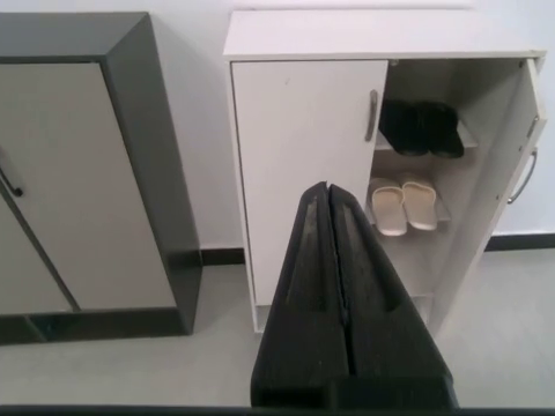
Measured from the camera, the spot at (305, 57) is 58.5 cm away.
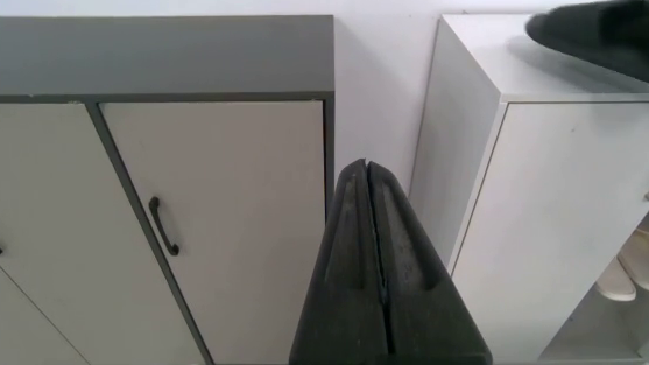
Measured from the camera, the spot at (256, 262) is 57.2 cm away.
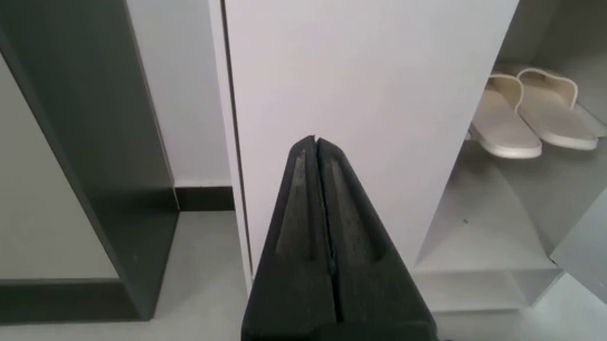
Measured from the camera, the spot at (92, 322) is 62.2 cm away.
